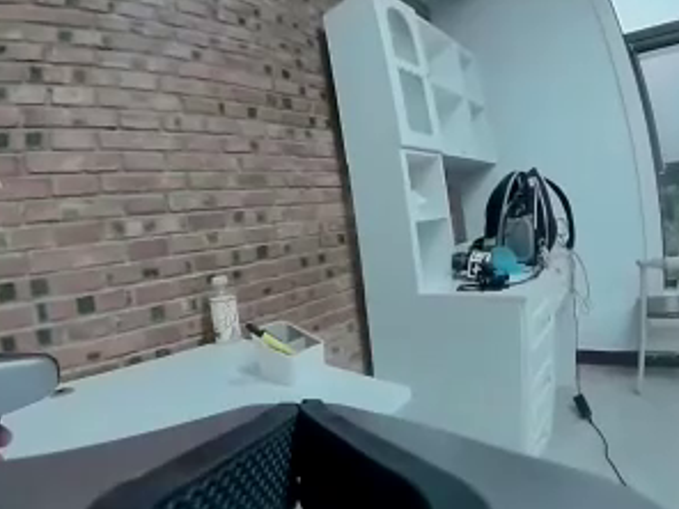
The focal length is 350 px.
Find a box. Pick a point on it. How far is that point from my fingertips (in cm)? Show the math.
Where the fingertips would meet: at (280, 396), depth ≈ 10.7 cm
Box: at (283, 370), depth ≈ 59.5 cm
Ahead = object depth − fingertip depth = 59.5 − 10.7 = 48.8 cm
Right of the fingertips ≈ -2.7 cm
Down from the fingertips ≈ 19.2 cm
Straight-line distance = √(ahead² + right² + down²) = √(48.8² + (-2.7)² + 19.2²) = 52.5 cm
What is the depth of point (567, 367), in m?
1.460
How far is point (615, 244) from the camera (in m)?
1.526
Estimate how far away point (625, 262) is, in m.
1.492
